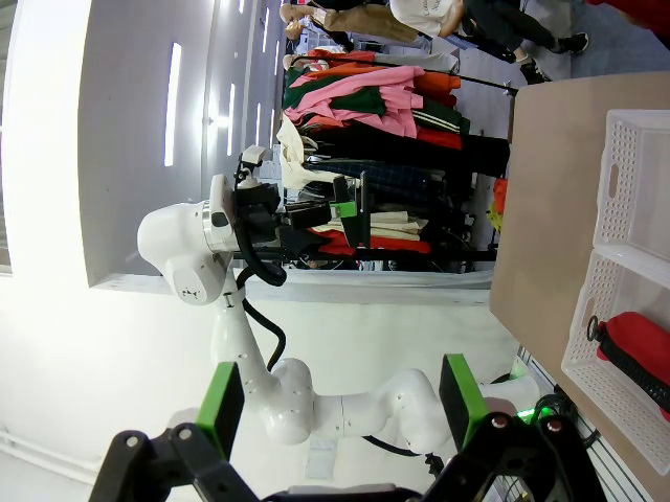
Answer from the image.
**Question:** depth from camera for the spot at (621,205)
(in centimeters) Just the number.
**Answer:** 45.7

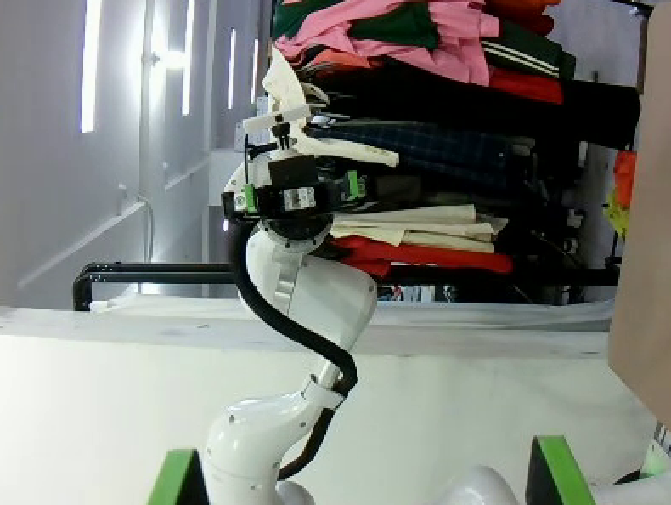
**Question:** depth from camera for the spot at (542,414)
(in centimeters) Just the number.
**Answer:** 151.9

